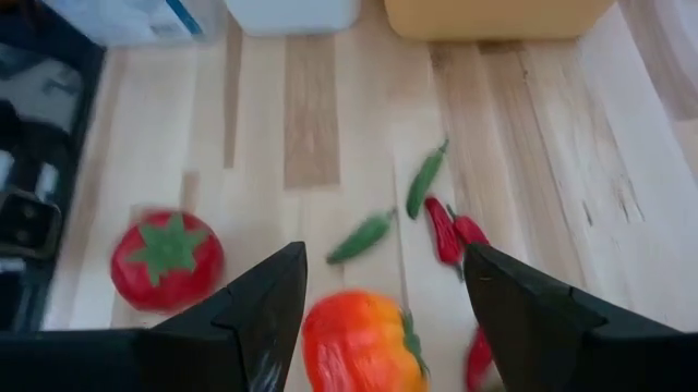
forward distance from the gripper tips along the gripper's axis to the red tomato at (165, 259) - 9 centimetres
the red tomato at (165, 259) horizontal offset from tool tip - 12 centimetres left
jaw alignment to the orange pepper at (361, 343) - 1 centimetre left, 7 centimetres down
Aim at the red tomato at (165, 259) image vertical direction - down
